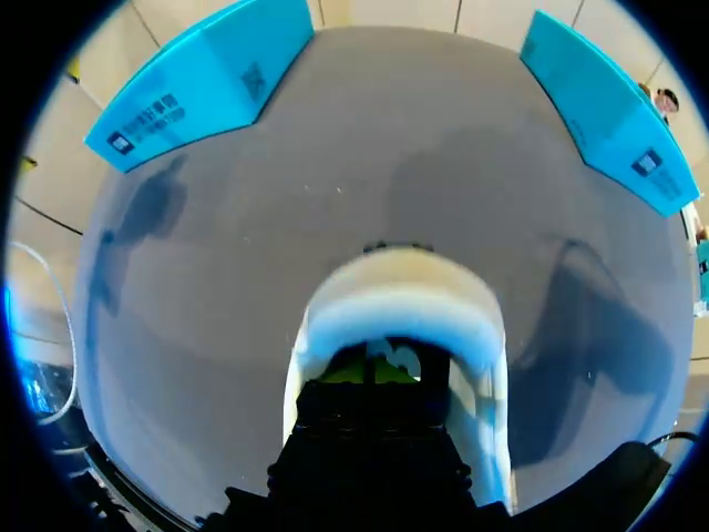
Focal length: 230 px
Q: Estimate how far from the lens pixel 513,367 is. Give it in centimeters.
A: 14.2 centimeters
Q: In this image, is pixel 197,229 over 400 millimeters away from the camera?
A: no
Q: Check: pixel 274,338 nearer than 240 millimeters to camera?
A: yes
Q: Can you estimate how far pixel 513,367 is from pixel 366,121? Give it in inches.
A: 9.9 inches
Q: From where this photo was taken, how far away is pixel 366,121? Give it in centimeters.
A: 19.2 centimeters
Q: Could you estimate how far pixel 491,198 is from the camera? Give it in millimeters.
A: 170 millimeters
